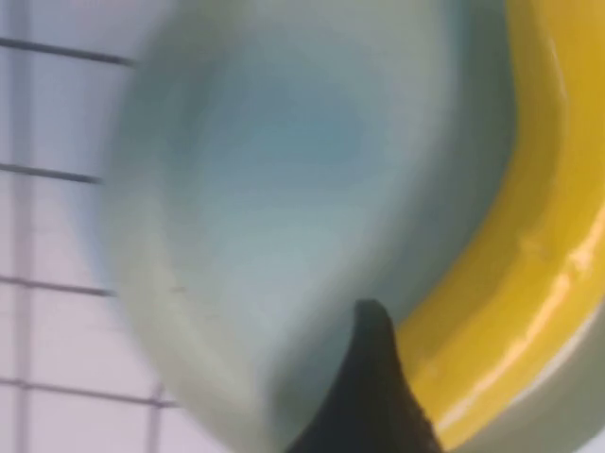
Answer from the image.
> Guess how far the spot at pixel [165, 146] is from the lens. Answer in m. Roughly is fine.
0.19 metres
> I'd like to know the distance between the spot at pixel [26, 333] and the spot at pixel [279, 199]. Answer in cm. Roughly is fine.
11 centimetres
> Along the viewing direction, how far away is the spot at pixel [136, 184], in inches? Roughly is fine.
8 inches
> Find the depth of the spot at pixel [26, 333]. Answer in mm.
213 millimetres
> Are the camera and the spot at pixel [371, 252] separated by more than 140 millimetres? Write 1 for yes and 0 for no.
1
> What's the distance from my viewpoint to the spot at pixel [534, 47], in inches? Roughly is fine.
6 inches
